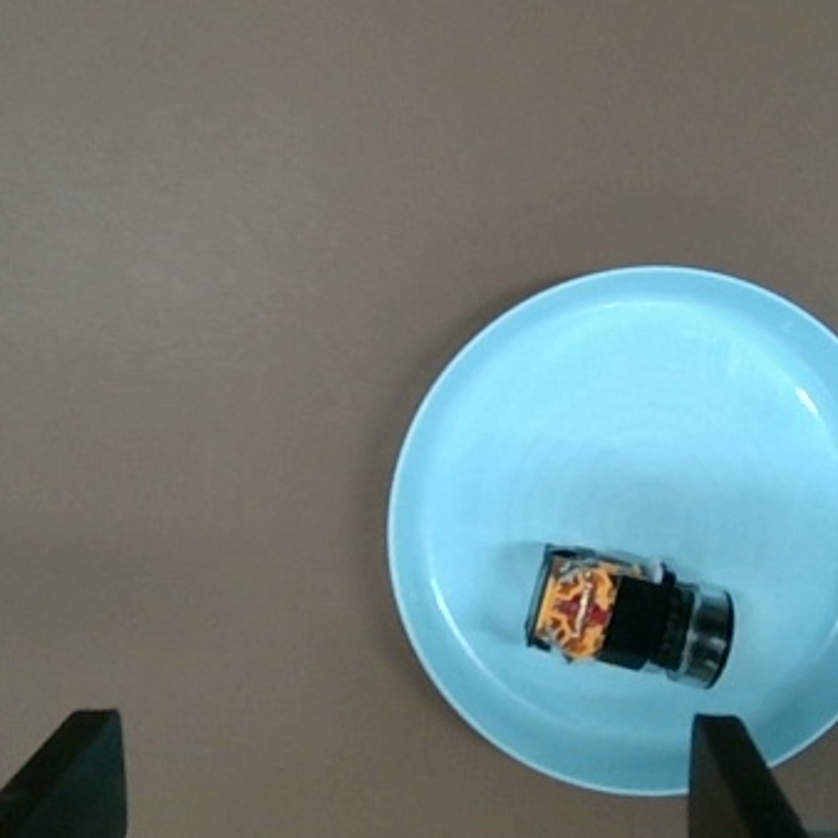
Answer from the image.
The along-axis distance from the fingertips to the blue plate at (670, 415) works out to 7.3 inches.
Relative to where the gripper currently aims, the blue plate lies 3.3 inches to the right and 1.6 inches up.
